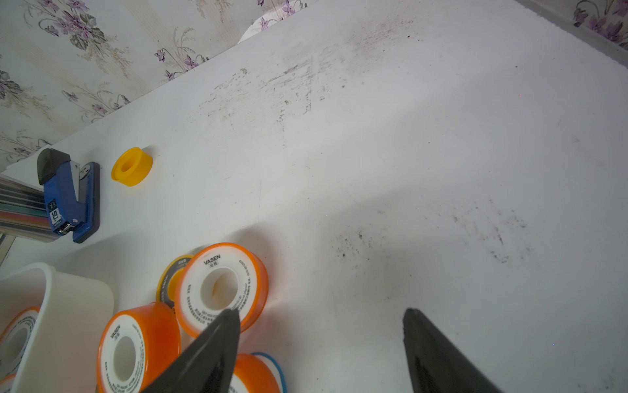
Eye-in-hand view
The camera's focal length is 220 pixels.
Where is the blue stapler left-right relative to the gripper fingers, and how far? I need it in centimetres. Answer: It comes to 35.2 cm to the left.
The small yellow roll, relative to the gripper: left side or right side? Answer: Left, no doubt.
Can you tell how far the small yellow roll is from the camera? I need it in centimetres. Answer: It's roughly 32.6 cm from the lens.
